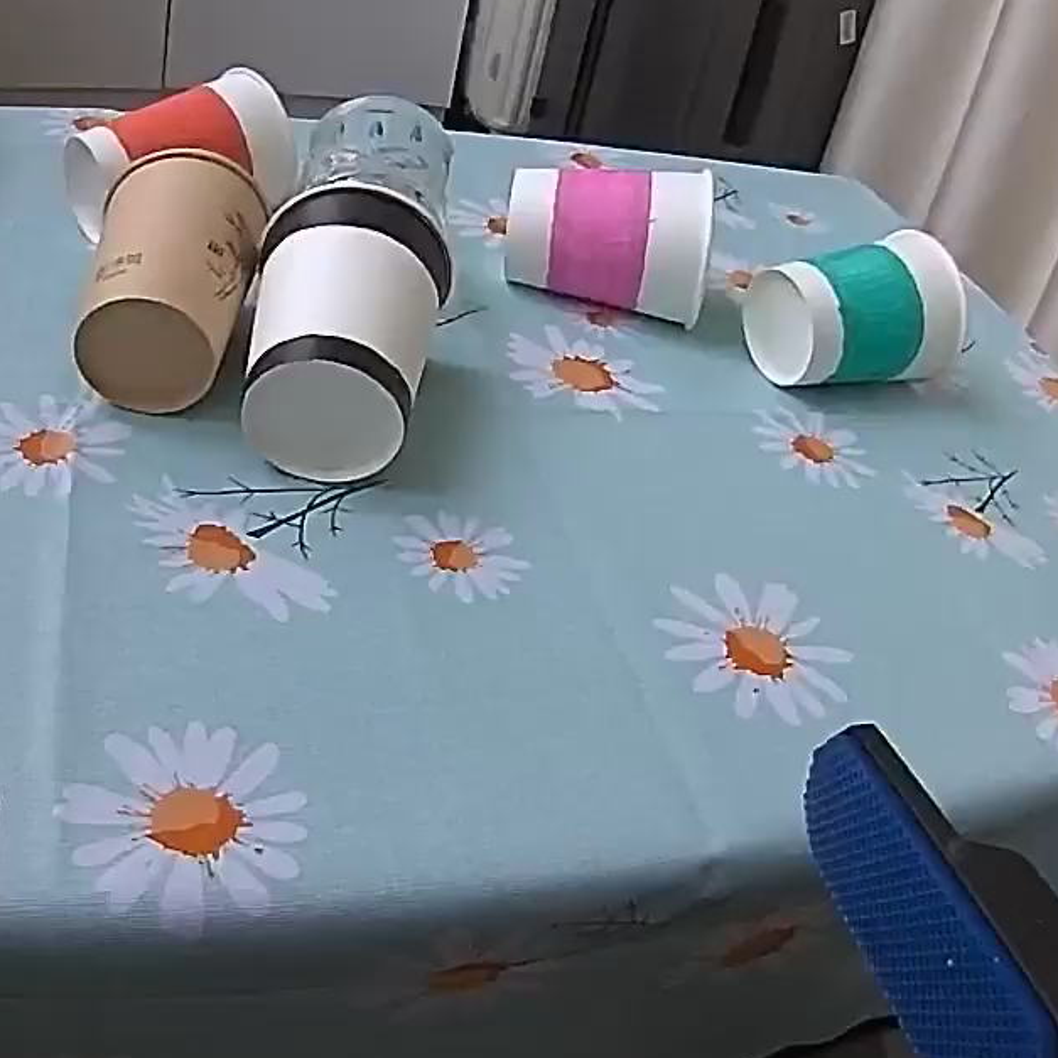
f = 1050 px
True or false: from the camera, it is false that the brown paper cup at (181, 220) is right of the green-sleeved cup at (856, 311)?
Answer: true
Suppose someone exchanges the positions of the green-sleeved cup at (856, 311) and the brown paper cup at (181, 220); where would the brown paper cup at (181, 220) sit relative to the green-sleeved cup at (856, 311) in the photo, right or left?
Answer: right
